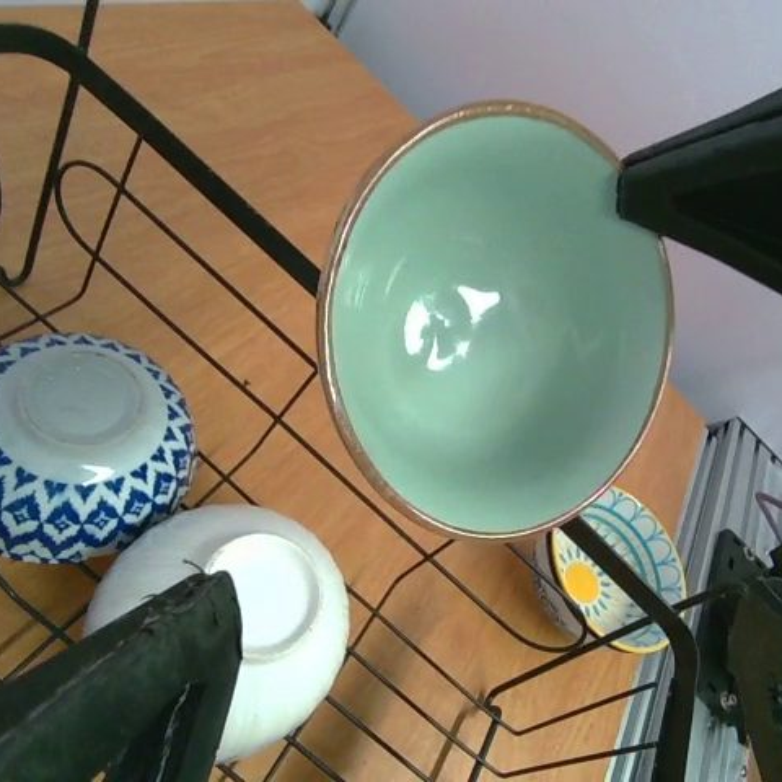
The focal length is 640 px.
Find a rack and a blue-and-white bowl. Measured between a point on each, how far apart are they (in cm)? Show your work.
Rack: at (443, 742), depth ≈ 37.5 cm
Blue-and-white bowl: at (79, 424), depth ≈ 27.6 cm
Offset across the image ≈ 24.7 cm
Depth offset = 37.5 - 27.6 = 9.9 cm
Distance = sqrt(offset across the image^2 + depth offset^2) = sqrt(24.7^2 + 9.9^2) = 26.6 cm
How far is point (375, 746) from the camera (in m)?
0.351
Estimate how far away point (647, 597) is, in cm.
31.6
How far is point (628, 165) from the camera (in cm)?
18.9
